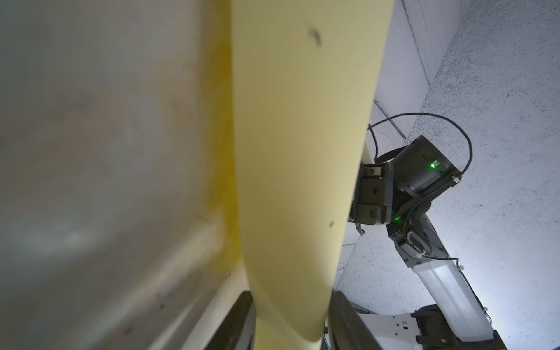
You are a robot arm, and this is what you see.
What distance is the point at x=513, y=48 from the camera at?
roughly 420 millimetres
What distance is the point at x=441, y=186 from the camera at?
roughly 235 millimetres
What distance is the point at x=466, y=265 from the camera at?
roughly 620 millimetres
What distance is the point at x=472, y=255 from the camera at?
roughly 602 millimetres
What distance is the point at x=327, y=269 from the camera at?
roughly 73 millimetres
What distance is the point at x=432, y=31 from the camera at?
roughly 444 millimetres
